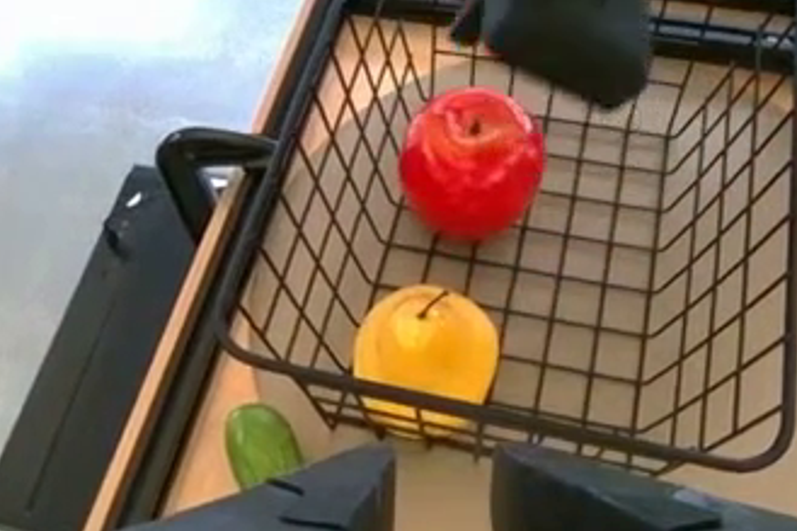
Question: quick one: in the image, would the basket @ 635,287 go down or up to get to the red apple?
Answer: up

Question: Looking at this image, is the red apple too wide for a gripper whose fingers open to 11 centimeters?
Answer: nope

Question: Reply with right or left: which side of the basket @ 635,287 is the red apple on in the image?
Answer: left

